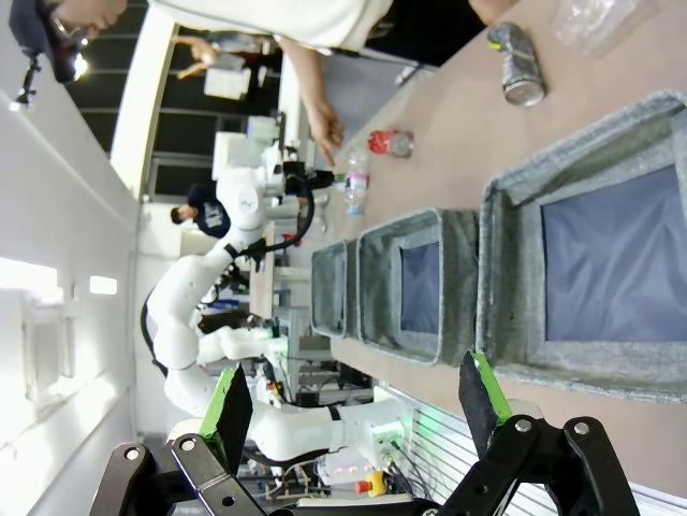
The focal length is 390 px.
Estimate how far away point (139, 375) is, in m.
5.148
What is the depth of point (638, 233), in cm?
29.2
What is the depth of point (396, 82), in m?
2.931
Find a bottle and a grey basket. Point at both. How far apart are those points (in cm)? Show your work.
Bottle: at (359, 158), depth ≈ 94.2 cm
Grey basket: at (449, 228), depth ≈ 51.3 cm
Gap across the image ≈ 24.0 cm
Depth gap = 94.2 - 51.3 = 42.9 cm
Total distance = √(gap across the image² + depth gap²) = √(24.0² + 42.9²) = 49.2 cm
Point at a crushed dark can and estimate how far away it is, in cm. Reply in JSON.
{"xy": [523, 83], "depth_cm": 39.8}
